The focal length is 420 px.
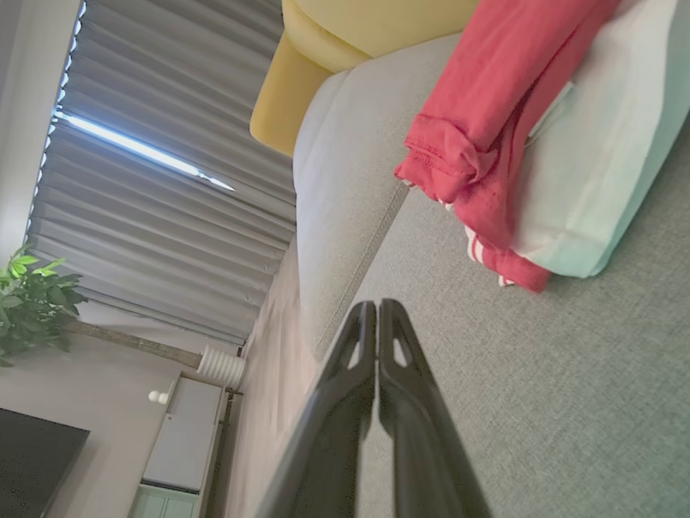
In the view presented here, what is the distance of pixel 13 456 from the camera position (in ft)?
7.602

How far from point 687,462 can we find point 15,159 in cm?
434.6

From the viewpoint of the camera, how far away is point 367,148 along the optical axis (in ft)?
2.234

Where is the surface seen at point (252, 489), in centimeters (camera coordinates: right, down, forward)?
(-44.0, 109.4, 197.4)

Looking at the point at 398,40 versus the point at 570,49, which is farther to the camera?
the point at 398,40

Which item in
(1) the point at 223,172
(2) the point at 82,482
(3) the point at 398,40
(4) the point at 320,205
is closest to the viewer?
(4) the point at 320,205

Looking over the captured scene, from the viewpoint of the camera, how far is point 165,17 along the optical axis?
323.2cm

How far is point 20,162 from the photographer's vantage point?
3448 millimetres

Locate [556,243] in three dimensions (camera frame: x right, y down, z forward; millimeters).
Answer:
(82, -6, 159)

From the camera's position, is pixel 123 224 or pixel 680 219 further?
pixel 123 224

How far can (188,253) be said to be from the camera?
3893 millimetres

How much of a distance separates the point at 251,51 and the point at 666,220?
12.110 ft

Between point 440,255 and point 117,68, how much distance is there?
149.41 inches

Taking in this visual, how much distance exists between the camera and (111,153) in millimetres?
3527

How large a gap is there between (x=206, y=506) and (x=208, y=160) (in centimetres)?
257.9

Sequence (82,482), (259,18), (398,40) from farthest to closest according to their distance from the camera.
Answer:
(259,18) > (82,482) > (398,40)

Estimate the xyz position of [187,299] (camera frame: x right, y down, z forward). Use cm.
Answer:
(-147.1, 38.5, 403.9)

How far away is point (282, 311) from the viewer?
116.46 inches

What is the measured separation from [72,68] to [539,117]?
4.004 metres

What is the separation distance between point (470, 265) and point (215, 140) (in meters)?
3.650

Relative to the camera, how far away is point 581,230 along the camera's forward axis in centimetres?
15.5

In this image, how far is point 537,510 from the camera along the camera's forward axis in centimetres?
14.1

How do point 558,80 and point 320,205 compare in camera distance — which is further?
point 320,205
